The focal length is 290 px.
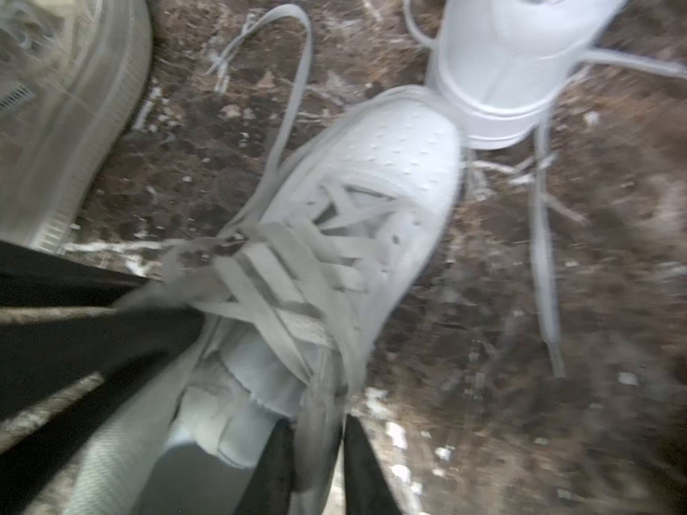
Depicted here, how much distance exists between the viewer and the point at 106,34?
0.618ft

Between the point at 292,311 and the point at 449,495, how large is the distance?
161mm

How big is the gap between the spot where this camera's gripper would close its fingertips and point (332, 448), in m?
0.01

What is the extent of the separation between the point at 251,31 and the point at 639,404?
0.35 meters

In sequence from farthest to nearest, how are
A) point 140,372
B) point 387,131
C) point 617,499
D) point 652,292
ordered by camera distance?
point 652,292 > point 617,499 > point 387,131 > point 140,372

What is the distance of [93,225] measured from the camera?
0.20 metres

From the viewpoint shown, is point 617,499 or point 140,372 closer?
point 140,372

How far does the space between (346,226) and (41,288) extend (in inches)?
3.81

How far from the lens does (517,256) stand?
0.20 m

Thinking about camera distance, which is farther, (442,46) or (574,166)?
(574,166)

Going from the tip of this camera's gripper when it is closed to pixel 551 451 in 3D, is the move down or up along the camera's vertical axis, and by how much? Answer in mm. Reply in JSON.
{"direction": "down", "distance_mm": 53}

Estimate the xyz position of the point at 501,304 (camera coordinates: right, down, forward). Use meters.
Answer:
(0.099, 0.028, 0.194)

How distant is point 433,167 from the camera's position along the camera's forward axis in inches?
5.96

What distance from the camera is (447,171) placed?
0.16 metres

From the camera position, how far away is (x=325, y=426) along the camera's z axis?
0.08 metres

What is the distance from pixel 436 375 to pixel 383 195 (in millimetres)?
116

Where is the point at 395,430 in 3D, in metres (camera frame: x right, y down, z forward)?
(0.031, 0.099, 0.180)

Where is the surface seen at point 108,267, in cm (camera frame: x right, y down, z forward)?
(-17.5, 0.7, 19.7)

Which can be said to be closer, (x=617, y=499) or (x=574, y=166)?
(x=617, y=499)

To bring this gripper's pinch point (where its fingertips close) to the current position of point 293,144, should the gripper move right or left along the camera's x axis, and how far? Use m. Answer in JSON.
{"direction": "left", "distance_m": 0.029}

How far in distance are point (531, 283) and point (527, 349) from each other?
0.04 m

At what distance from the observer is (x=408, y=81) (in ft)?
0.73

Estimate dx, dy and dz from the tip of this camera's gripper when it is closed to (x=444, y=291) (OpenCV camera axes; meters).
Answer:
(0.073, -0.032, 0.102)

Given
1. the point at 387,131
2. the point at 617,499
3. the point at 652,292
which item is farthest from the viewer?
the point at 652,292

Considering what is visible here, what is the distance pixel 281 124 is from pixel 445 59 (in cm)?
11.4

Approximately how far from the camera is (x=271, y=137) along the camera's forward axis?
0.21m

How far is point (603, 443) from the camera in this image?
0.18m
